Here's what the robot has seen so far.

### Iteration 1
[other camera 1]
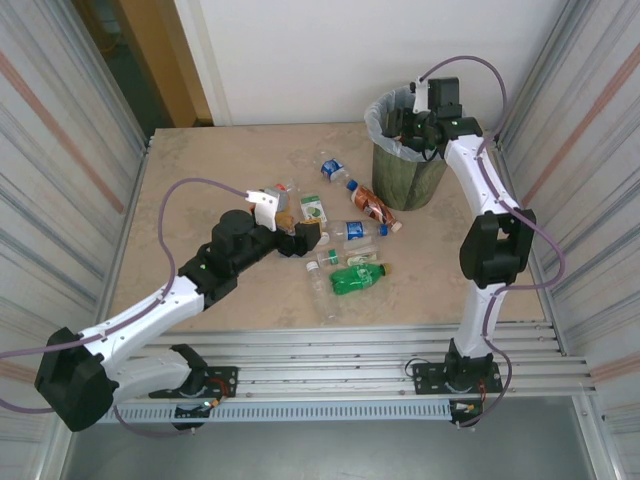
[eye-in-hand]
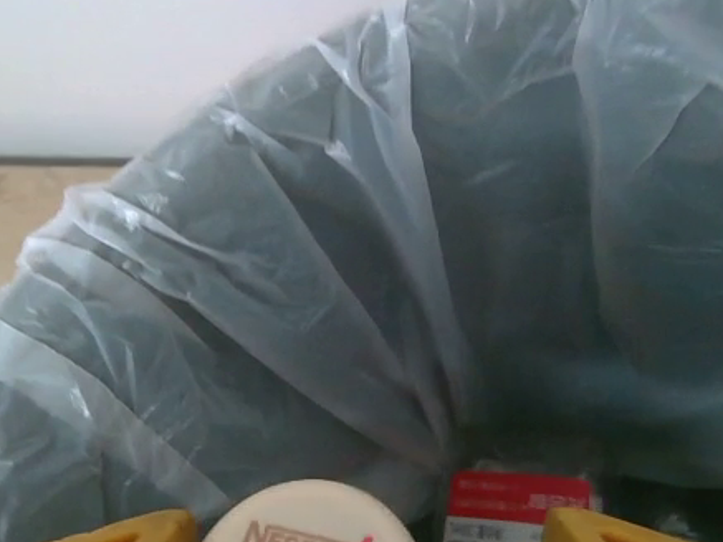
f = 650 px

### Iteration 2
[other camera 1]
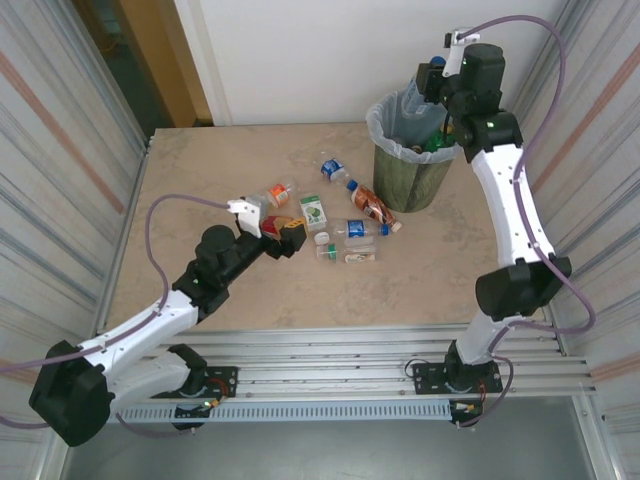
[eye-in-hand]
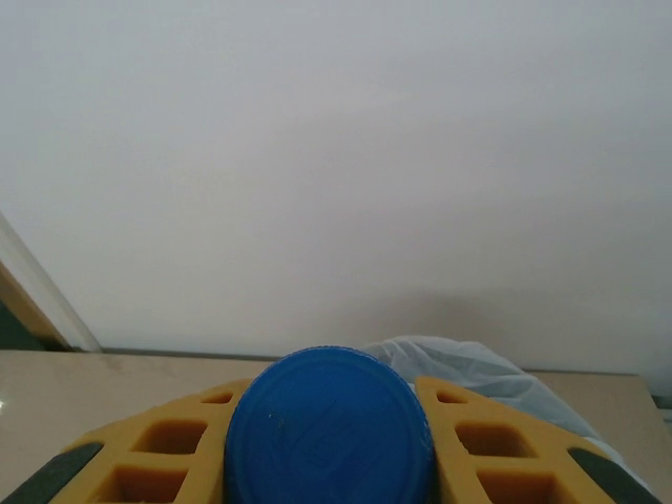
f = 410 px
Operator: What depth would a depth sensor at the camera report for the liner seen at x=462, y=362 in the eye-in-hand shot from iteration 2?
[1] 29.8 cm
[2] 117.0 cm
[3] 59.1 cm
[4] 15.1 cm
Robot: [1]
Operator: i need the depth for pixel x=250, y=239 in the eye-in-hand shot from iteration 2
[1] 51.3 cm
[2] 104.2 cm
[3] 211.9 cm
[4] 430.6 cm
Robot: [1]
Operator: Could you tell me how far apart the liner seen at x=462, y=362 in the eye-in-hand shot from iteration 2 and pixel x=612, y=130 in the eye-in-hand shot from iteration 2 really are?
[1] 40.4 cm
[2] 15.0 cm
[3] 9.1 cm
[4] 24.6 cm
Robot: [4]
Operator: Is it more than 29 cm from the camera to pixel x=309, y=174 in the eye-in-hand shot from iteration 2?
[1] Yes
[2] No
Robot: [1]
